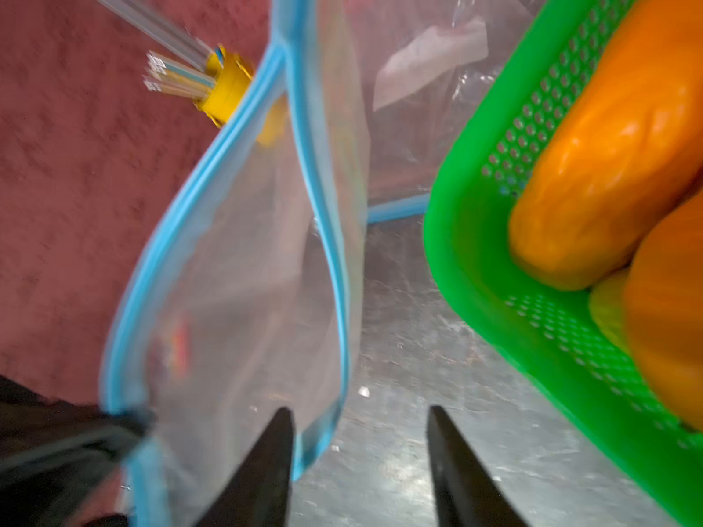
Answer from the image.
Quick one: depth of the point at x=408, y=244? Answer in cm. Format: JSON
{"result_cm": 29.3}
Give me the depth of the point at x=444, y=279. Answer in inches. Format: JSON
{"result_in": 6.2}
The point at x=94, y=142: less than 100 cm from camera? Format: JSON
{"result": true}
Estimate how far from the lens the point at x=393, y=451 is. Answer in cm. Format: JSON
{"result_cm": 26.0}
